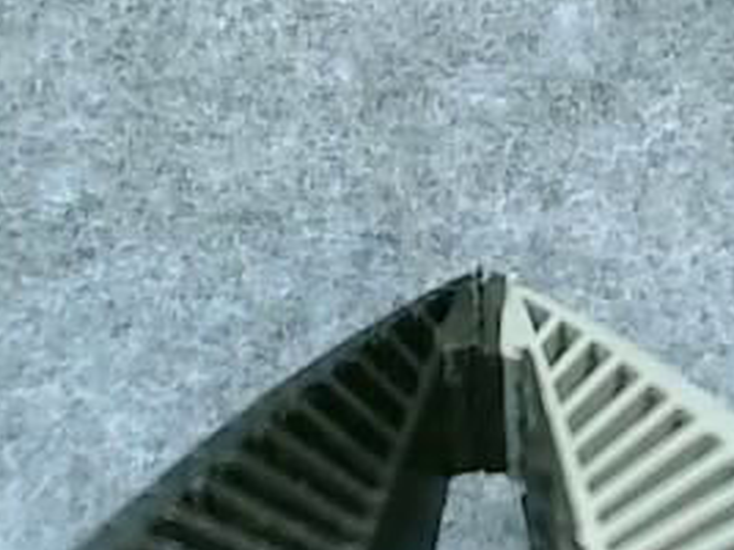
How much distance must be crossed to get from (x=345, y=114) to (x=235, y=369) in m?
0.030

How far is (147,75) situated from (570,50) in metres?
0.048

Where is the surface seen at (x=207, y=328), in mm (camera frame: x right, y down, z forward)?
(-17, 6, 141)

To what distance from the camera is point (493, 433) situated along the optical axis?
119mm

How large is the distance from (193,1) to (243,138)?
17mm

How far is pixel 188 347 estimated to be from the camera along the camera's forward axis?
142mm

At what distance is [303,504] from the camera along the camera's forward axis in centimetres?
9.7

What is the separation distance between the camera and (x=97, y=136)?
0.471 ft

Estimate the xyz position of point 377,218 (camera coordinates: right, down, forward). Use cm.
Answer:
(0.1, -0.6, 13.7)

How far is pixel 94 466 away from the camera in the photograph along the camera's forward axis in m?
0.144

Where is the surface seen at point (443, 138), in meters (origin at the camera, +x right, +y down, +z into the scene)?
(0.008, -0.015, 0.135)

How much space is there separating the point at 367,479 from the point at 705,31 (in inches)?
2.44

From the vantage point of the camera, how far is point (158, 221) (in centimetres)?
14.2

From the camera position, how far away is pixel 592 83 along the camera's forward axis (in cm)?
13.2

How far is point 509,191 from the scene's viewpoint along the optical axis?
0.440 feet

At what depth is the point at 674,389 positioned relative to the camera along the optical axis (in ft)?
0.346

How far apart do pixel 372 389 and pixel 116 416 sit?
1.68 inches
